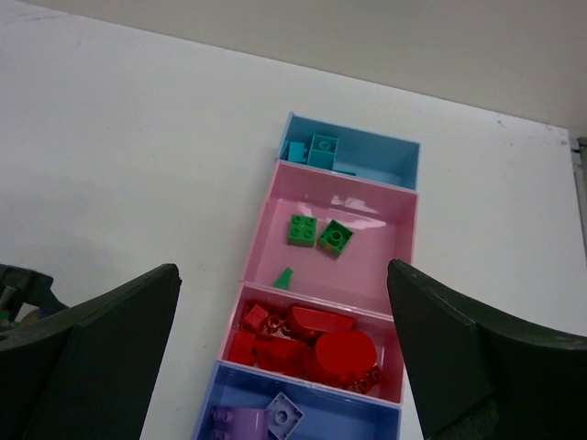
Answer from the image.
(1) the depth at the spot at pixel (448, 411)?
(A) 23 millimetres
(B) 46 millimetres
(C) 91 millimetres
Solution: (C)
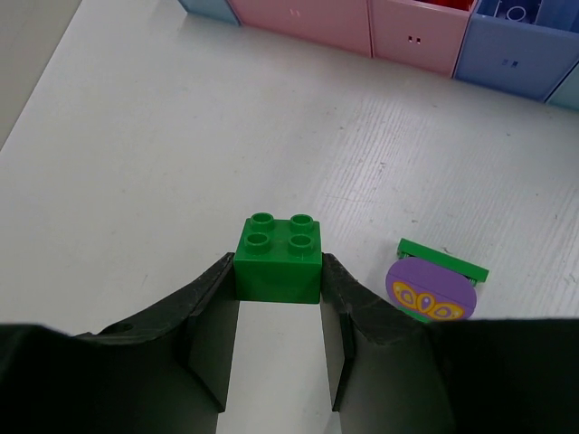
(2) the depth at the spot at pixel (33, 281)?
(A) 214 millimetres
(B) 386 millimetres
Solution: (B)
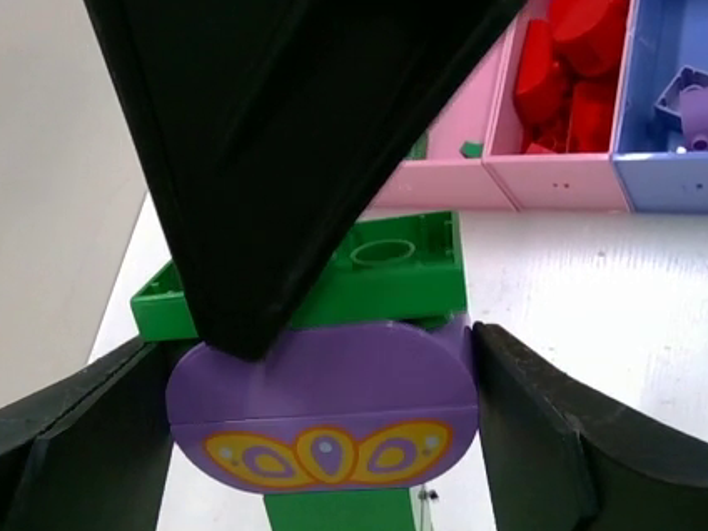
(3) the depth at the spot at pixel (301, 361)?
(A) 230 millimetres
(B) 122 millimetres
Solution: (B)
